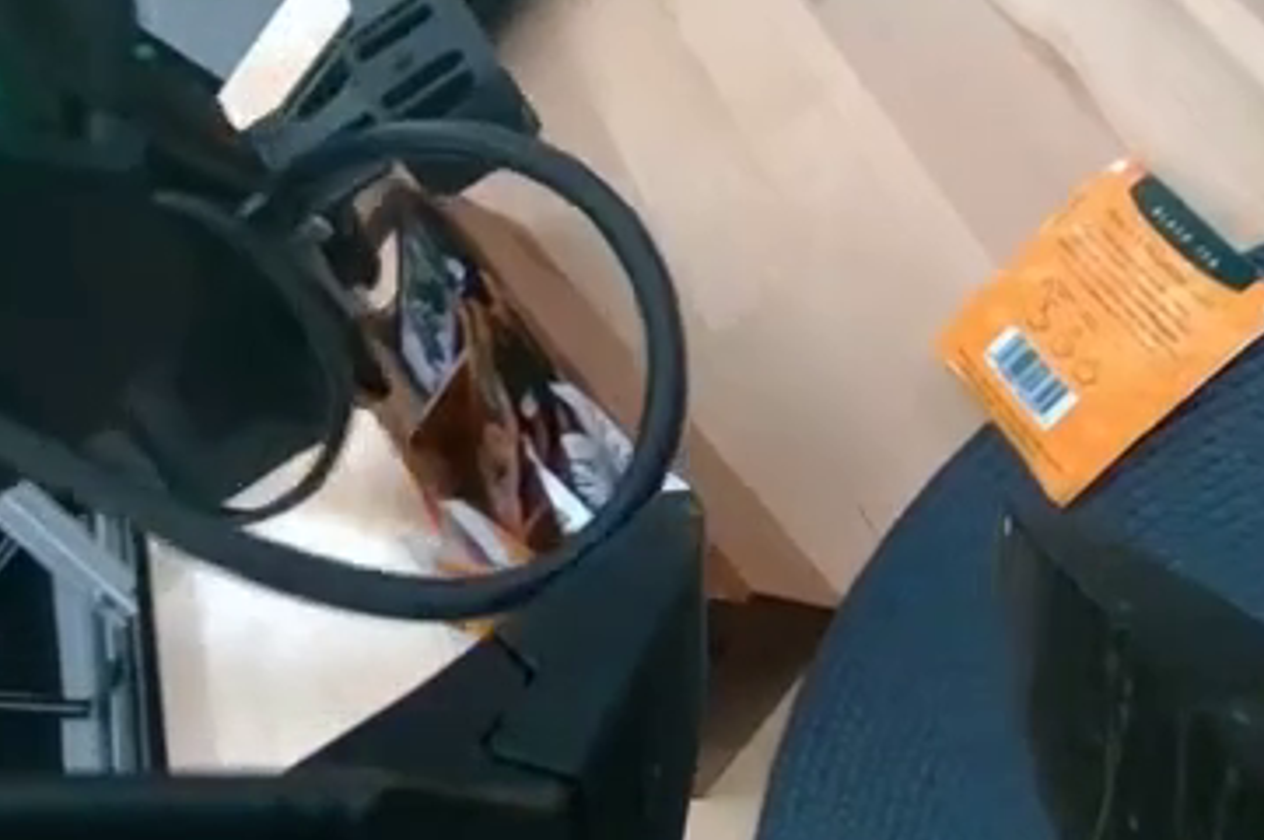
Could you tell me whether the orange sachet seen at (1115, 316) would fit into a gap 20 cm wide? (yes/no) yes
